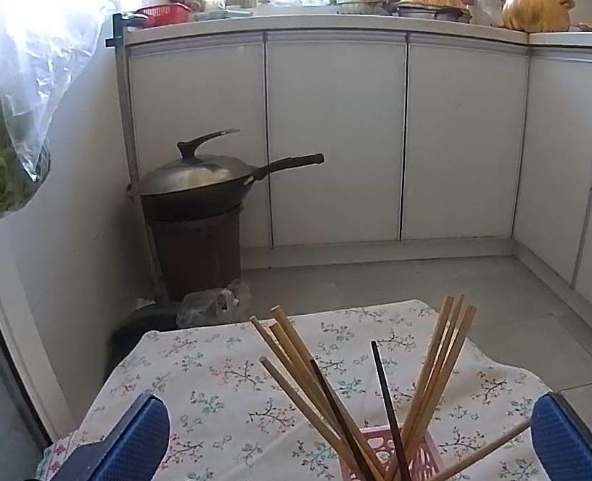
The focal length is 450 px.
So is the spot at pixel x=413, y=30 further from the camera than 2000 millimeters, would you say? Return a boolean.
false
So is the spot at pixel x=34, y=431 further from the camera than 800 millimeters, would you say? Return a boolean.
false
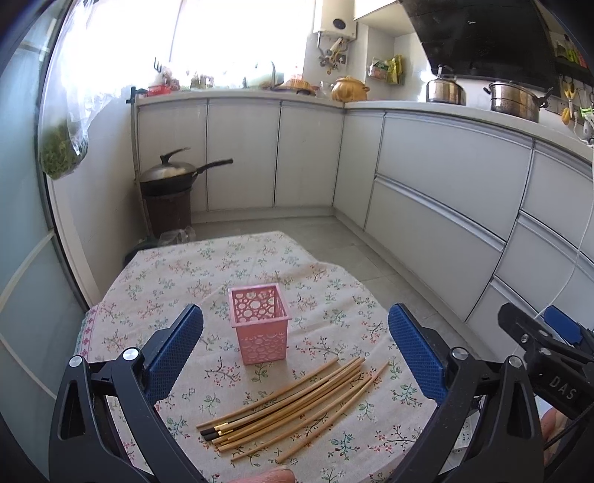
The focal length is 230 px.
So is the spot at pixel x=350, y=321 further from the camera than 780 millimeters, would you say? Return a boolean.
false
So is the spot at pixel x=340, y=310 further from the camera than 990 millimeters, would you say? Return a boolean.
false
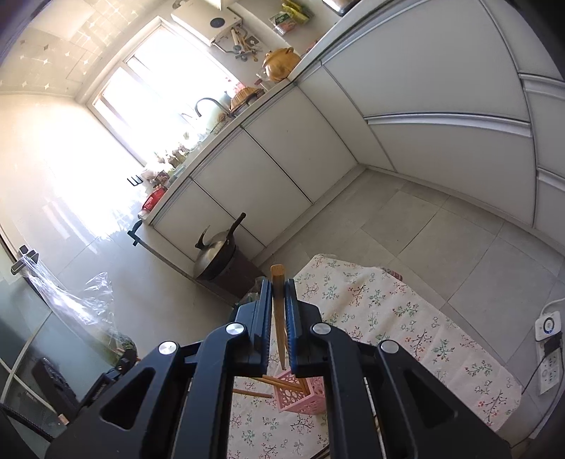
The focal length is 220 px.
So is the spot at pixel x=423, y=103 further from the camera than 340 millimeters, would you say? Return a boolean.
true
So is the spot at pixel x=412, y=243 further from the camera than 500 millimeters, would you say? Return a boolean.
true
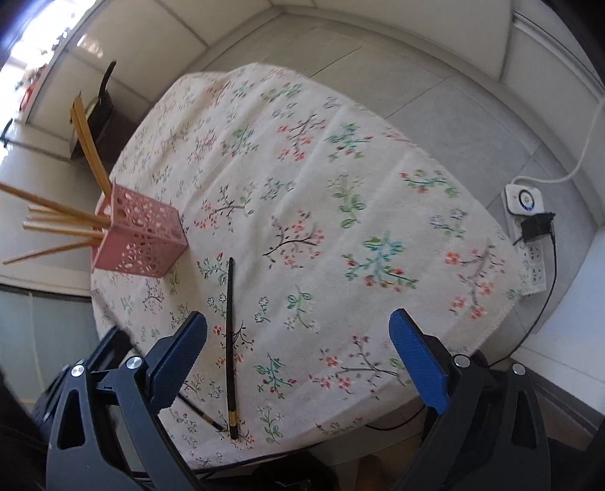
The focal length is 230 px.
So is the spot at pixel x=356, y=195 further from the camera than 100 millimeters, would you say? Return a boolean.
true
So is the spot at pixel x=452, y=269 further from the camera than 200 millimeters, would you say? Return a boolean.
false
